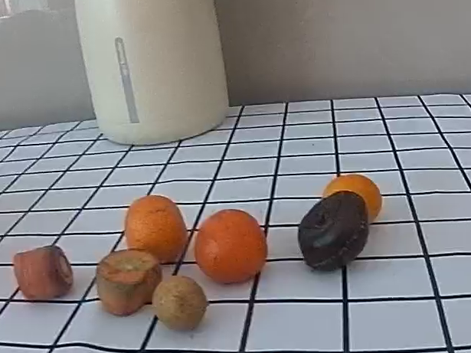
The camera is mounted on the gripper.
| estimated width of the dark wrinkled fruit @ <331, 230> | 3.9 cm |
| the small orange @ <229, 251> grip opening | 3.7 cm |
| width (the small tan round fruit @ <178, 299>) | 2.5 cm |
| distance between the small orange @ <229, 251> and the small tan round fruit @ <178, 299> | 4.5 cm |
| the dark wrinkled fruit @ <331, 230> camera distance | 28.2 cm |
